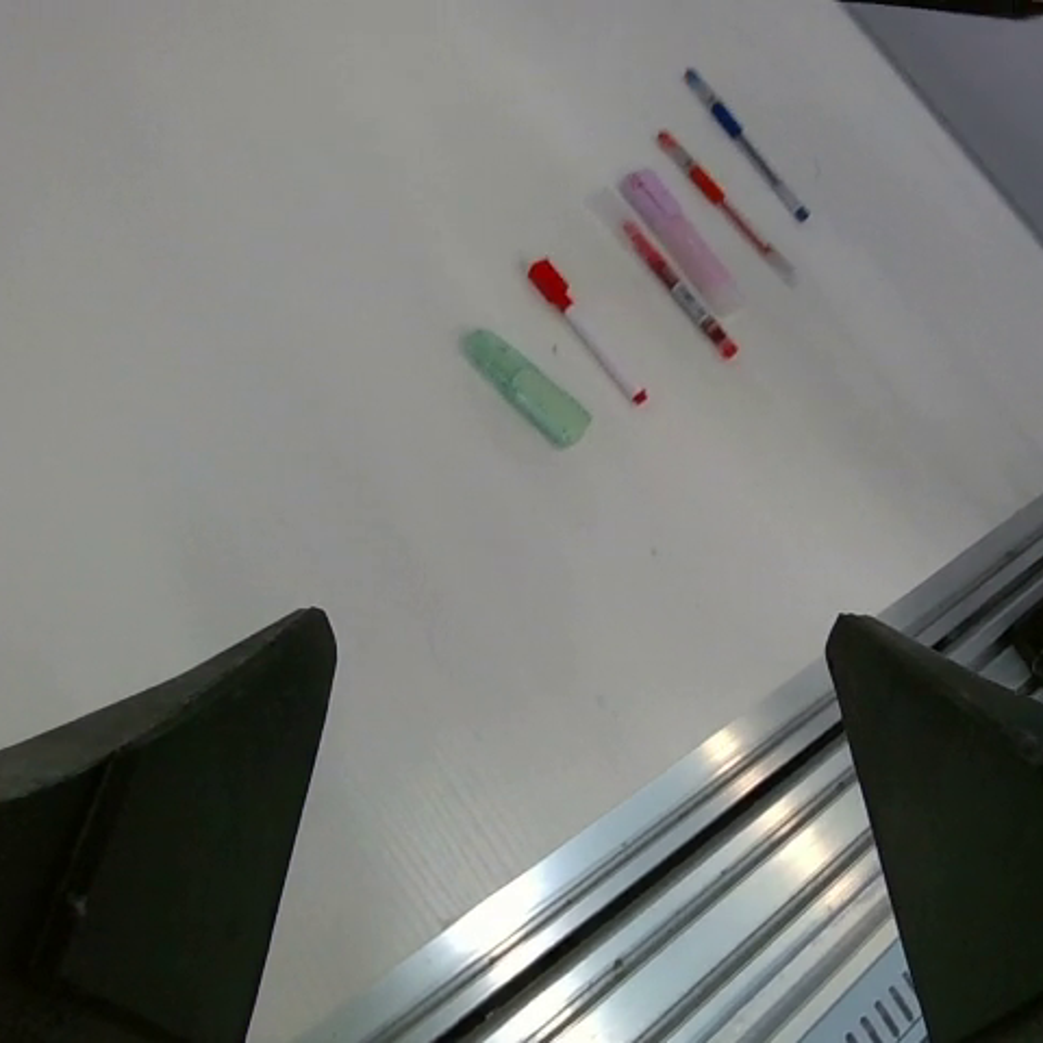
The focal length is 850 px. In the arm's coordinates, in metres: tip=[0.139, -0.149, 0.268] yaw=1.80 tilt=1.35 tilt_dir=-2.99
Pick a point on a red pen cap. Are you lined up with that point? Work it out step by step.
Red pen cap: at (546, 281)
Spot straight below the gripper: (404, 826)
Error right in the image ≈ 0.048 m
Error up in the image ≈ 0.310 m
Image right, in the arm's axes = (cos(yaw), sin(yaw)) = (cos(1.80), sin(1.80)) = (-0.227, 0.974)
Image up, in the arm's axes = (-sin(yaw), cos(yaw)) = (-0.974, -0.227)
Move = error right * image right + error up * image up = 0.048 * (-0.227, 0.974) + 0.310 * (-0.974, -0.227) = (-0.313, -0.024) m
Target = tip + move = (0.139, -0.149) + (-0.313, -0.024) = (-0.174, -0.173) m
Length of the move = sqrt((-0.313)^2 + (-0.024)^2) = 0.314 m
Lined up (within 0.02 m)? 0.314 >= 0.02, so no
